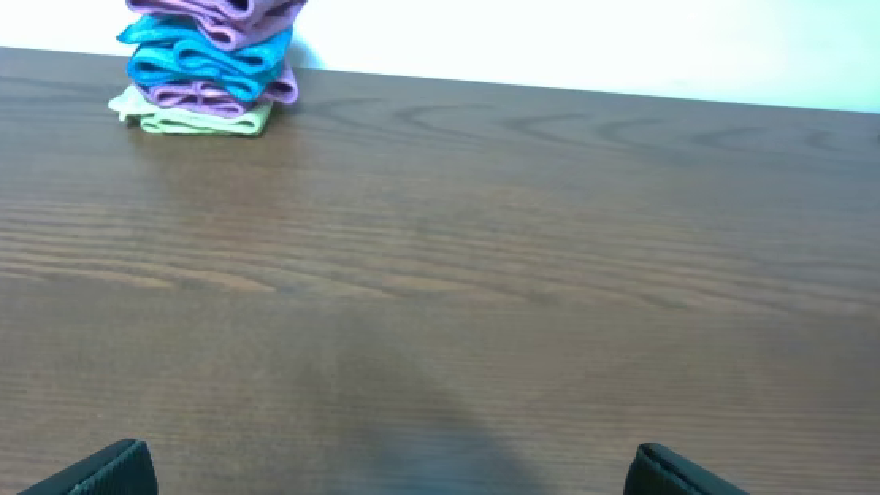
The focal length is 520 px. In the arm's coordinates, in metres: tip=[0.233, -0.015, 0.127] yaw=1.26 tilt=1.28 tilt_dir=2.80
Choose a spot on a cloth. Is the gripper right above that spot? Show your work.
Cloth: pixel (172, 121)
Going straight down, the gripper lands: below the picture
Gap right in the picture ≈ -0.172 m
Gap up in the picture ≈ 0.369 m
Picture right, in the arm's axes = (cos(yaw), sin(yaw)) = (cos(1.26), sin(1.26)) = (0.306, 0.952)
Picture up, in the arm's axes = (-sin(yaw), cos(yaw)) = (-0.952, 0.306)
Move = gap right × picture right + gap up × picture up = -0.172 × (0.306, 0.952) + 0.369 × (-0.952, 0.306) = (-0.404, -0.051) m
New position = tip + move = (0.233, -0.015) + (-0.404, -0.051) = (-0.171, -0.066) m
Distance to move = √((-0.404)² + (-0.051)²) = 0.407 m
Lined up (within 0.02 m)? 0.407 ≥ 0.02, so no
